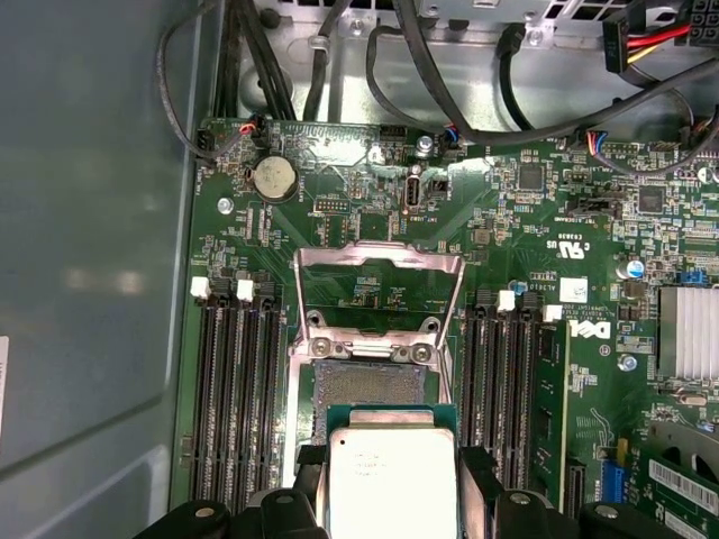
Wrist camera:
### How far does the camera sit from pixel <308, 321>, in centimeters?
About 20.8 cm.

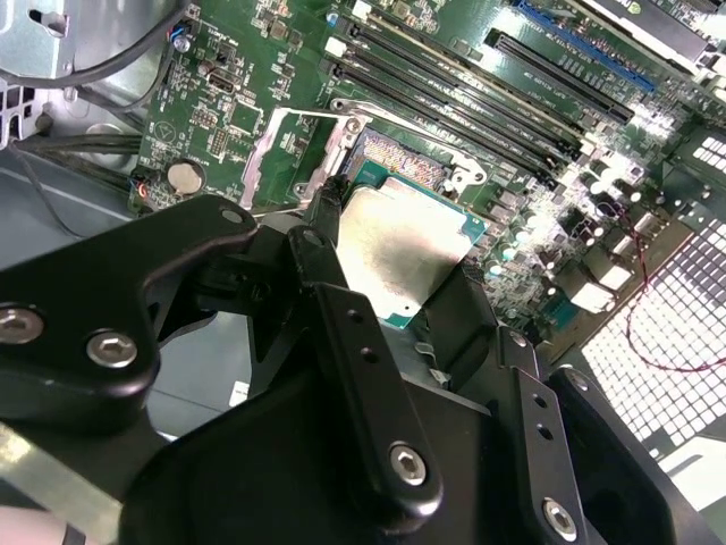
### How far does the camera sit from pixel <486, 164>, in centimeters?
About 27.0 cm.

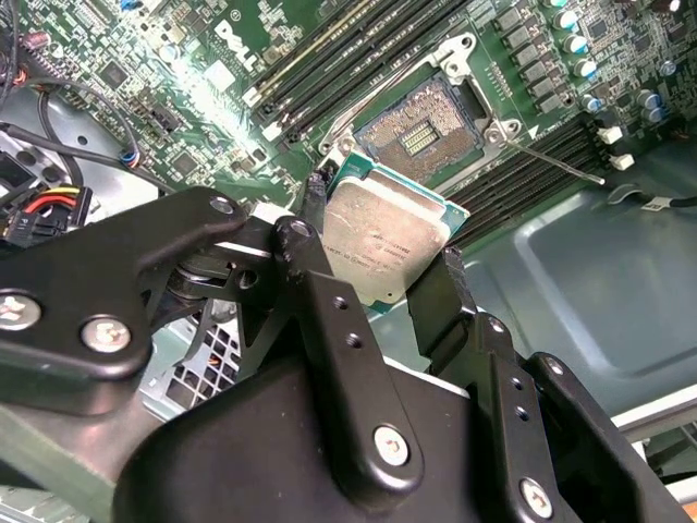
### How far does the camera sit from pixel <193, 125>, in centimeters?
About 24.9 cm.

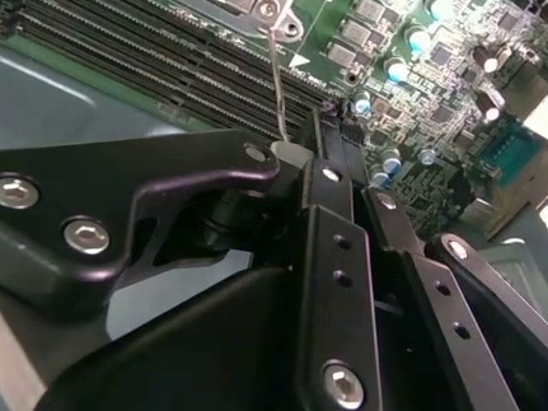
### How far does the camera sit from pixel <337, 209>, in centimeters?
About 10.8 cm.

